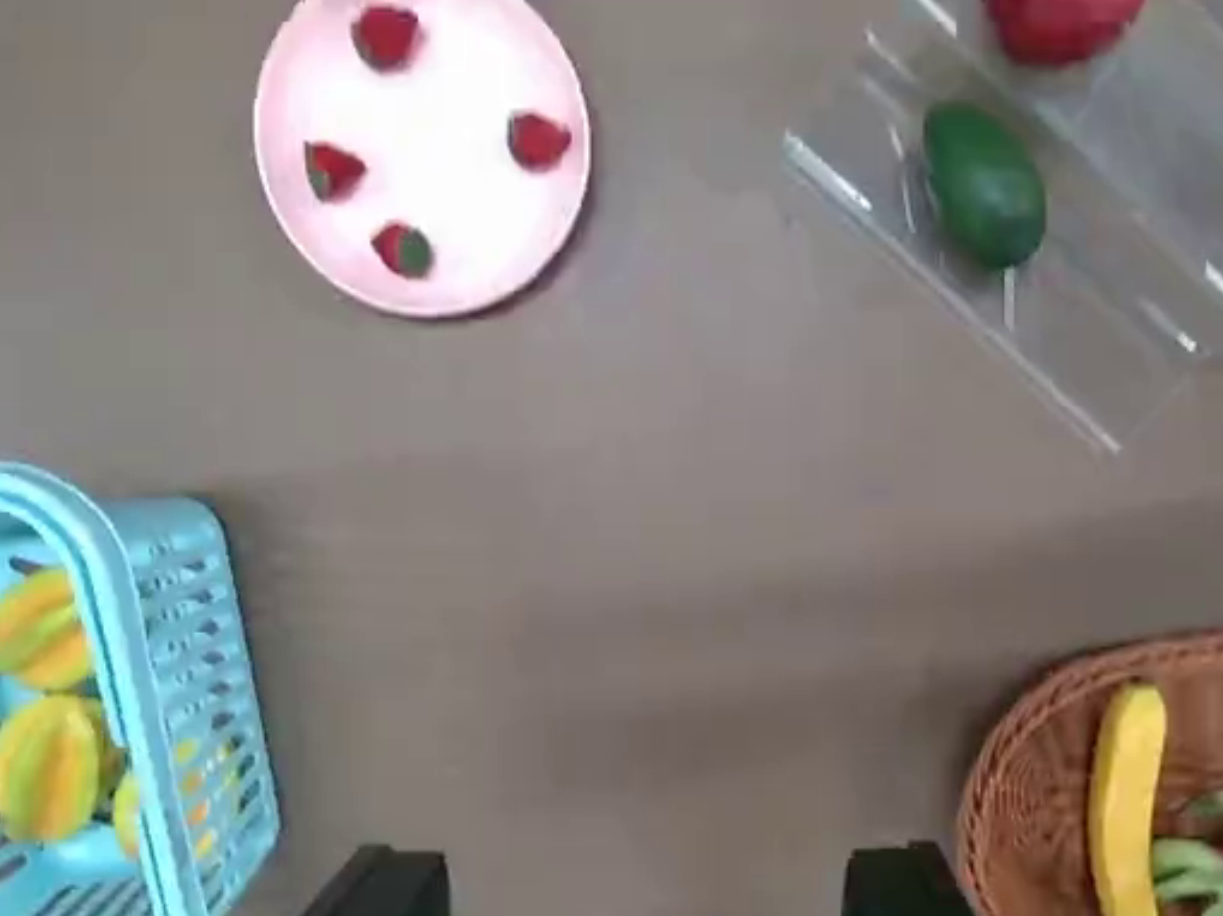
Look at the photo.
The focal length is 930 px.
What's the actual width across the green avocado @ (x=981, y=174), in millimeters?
55 millimeters
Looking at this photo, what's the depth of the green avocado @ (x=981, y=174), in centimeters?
49.8 centimeters
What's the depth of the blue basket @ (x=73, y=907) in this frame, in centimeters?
60.5 centimeters
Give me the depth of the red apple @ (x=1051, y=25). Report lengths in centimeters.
42.1 centimeters
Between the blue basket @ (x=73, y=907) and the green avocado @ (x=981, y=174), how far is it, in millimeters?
721 millimeters
